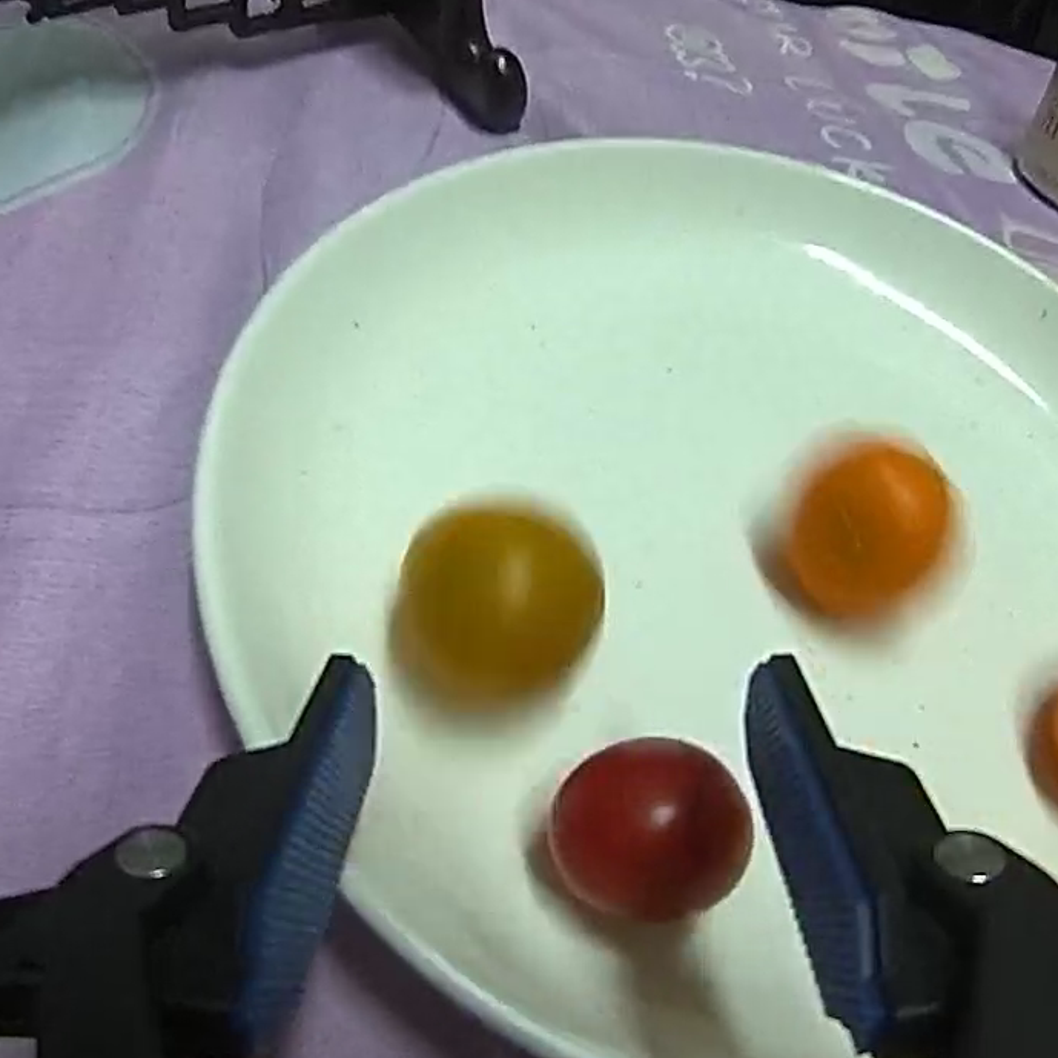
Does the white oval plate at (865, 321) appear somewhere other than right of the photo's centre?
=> no
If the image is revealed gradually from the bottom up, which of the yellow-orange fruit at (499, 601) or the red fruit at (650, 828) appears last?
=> the yellow-orange fruit
